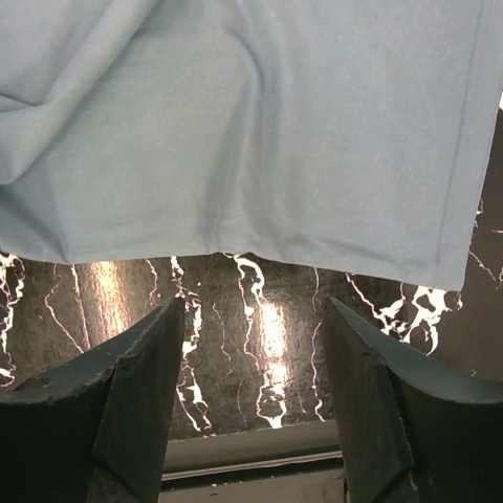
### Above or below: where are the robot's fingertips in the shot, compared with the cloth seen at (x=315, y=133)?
Below.

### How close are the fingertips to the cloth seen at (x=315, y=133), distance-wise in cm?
18.5 cm.

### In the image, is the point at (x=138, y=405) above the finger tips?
No.

